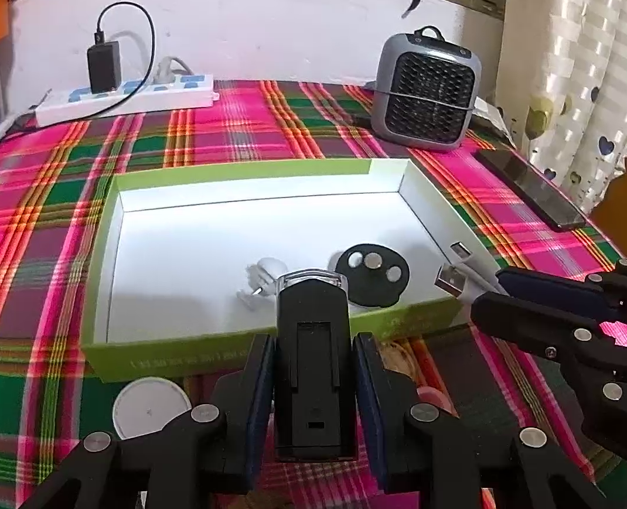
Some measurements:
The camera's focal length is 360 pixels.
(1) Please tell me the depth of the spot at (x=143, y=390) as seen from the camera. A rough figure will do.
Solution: 5 inches
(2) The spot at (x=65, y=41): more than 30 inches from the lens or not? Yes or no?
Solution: no
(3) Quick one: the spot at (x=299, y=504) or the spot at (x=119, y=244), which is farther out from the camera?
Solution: the spot at (x=119, y=244)
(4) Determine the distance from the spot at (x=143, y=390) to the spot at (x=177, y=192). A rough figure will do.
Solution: 7 inches
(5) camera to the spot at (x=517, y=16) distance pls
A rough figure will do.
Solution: 17 inches
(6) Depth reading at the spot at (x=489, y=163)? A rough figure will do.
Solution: 16 inches
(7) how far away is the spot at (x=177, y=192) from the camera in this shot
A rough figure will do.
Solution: 10 inches
